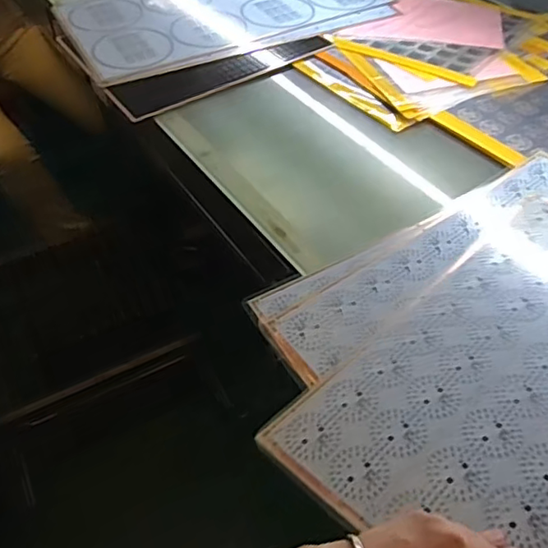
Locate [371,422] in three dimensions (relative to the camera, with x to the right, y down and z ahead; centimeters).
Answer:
(8.9, 13.1, 53.9)

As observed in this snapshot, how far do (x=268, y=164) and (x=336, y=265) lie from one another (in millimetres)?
216

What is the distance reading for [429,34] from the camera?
1091 mm

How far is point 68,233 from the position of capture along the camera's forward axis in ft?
4.956

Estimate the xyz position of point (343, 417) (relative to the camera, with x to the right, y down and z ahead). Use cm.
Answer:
(6.4, 12.9, 54.8)

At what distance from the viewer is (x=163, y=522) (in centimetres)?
128.2

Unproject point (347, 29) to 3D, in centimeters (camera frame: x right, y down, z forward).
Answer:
(14.6, -48.7, 111.0)

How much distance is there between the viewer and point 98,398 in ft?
4.181

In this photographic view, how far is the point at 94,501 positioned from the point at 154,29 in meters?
0.949

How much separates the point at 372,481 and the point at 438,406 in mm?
97

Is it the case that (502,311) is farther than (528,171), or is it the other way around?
(528,171)

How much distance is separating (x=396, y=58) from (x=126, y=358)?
0.846 m

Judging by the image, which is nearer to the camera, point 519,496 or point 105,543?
point 519,496

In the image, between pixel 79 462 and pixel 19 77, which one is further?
pixel 19 77

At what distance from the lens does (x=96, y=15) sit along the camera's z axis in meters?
1.185

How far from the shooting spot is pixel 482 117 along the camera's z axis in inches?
35.29

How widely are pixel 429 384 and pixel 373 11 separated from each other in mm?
892

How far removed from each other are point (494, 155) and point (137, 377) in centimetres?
88.9

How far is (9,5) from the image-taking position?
1.530 m

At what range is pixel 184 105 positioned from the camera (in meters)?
0.959

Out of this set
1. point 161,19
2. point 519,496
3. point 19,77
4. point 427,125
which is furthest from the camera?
point 19,77

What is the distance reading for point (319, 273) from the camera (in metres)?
0.687

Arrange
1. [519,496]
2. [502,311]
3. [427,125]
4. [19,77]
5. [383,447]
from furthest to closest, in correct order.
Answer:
[19,77]
[427,125]
[502,311]
[383,447]
[519,496]
